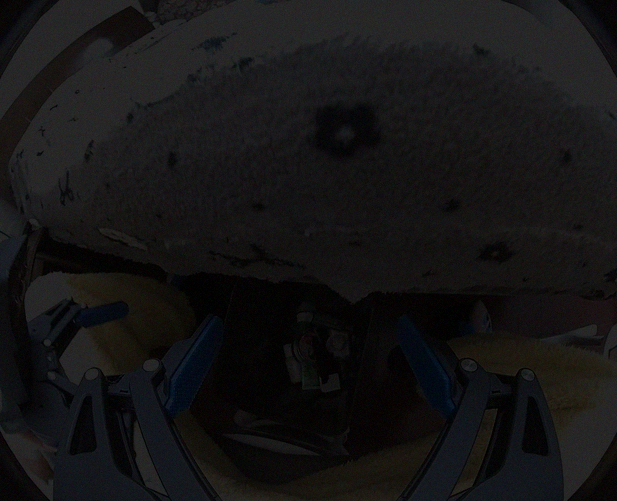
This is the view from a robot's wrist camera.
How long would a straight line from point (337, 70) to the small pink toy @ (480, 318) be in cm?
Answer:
45.3 centimetres
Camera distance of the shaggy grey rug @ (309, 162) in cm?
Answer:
10.2 centimetres
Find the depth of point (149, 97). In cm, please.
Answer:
10.8 centimetres
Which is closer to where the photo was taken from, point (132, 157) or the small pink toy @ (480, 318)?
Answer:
point (132, 157)
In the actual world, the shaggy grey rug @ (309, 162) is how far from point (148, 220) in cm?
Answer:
16.0 centimetres
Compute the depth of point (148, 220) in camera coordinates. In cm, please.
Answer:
17.6 centimetres
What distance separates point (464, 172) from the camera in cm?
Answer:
8.4 centimetres
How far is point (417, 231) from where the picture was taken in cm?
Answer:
12.3 centimetres
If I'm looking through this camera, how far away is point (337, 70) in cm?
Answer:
7.6 centimetres
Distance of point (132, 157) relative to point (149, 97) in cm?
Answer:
4.5 centimetres
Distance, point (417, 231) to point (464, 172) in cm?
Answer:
4.6 centimetres
